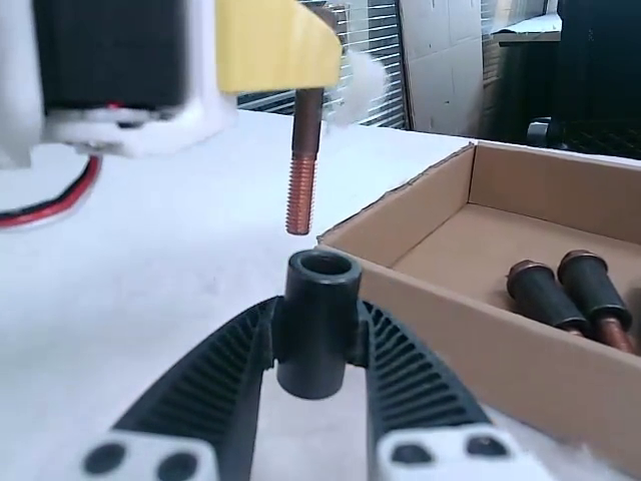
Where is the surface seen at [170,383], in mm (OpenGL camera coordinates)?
(-32, -29, -91)

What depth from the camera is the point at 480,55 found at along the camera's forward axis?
140.9 cm

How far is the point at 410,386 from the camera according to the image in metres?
0.092

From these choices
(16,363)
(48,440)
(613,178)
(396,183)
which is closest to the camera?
(48,440)

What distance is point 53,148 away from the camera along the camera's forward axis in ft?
1.781

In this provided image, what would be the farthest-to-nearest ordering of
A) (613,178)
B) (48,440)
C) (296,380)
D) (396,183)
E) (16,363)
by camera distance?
(396,183), (613,178), (16,363), (48,440), (296,380)

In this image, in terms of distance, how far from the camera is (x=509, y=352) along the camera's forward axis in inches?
5.88

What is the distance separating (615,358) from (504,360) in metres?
0.034

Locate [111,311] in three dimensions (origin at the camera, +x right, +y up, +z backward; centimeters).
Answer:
(-11.5, -3.7, -23.8)

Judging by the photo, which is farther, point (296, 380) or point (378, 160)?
point (378, 160)

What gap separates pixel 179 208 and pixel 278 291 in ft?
0.498

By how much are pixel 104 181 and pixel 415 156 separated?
0.289m

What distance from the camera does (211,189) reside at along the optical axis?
1.258 feet

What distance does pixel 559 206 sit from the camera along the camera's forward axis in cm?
26.3

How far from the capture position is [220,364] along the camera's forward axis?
0.098m

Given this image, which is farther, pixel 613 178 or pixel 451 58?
pixel 451 58

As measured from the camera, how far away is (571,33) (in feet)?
2.005

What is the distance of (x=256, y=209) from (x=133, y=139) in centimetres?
24.8

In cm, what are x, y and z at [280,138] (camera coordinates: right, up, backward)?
(-5.7, 11.5, -50.7)

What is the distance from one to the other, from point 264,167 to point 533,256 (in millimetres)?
258

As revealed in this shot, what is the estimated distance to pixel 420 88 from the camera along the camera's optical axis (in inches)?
45.39

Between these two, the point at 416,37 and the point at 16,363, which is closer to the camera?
the point at 16,363

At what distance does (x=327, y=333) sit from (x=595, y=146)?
0.670 metres
